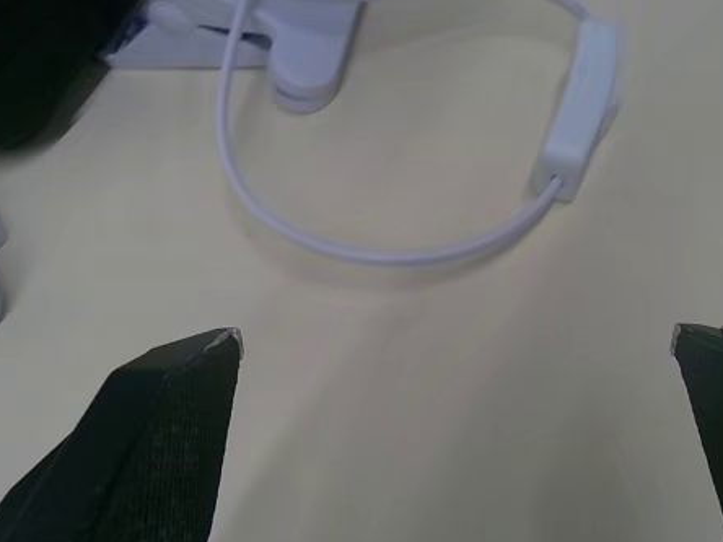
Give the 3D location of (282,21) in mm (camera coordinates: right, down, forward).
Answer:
(-28, -91, 239)

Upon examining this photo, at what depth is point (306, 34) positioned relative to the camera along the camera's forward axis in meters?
0.239

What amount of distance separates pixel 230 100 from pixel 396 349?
0.124 meters

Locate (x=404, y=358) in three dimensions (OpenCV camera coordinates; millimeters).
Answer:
(13, 27, 193)

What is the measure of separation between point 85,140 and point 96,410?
0.215 m

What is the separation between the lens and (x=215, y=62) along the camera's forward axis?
0.254 meters

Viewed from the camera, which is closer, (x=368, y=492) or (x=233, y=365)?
(x=233, y=365)

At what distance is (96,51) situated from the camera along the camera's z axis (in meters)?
0.256

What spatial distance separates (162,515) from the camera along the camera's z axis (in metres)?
0.071

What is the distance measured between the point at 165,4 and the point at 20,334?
12.6 centimetres

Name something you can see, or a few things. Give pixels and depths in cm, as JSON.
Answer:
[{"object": "switch", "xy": [585, 98], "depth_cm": 19.0}]

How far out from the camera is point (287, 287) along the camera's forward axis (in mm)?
212

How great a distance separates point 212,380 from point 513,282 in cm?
12.8

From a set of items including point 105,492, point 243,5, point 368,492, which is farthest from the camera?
point 243,5

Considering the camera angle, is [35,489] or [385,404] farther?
[385,404]

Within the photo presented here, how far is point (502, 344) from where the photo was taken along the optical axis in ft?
0.618

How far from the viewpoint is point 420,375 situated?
18.9 centimetres

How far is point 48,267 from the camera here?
9.08 inches
